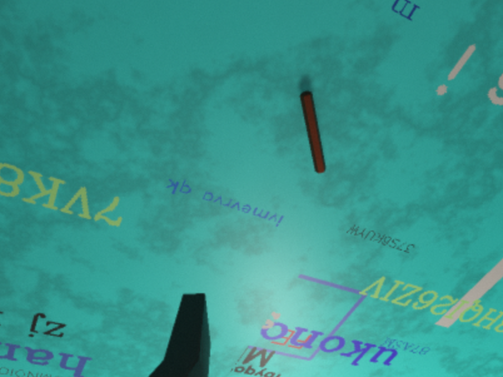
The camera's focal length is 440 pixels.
Relative to where the hand is now, is the surface at (x=501, y=16) left or right?

right

Which side would I find the surface at (x=51, y=182) on relative to my fingers, left or right?

left

The driver bit: nearer than 200 mm to the end effector's fingertips? Reply YES or NO.

YES

From the tips of the fingers, how far forward along the approach axis is the surface at (x=51, y=182) (millimeters)?

114 mm

Quick check: fingertips to the surface at (x=501, y=16), along the approach axis, how far (millimeters)?

124 mm

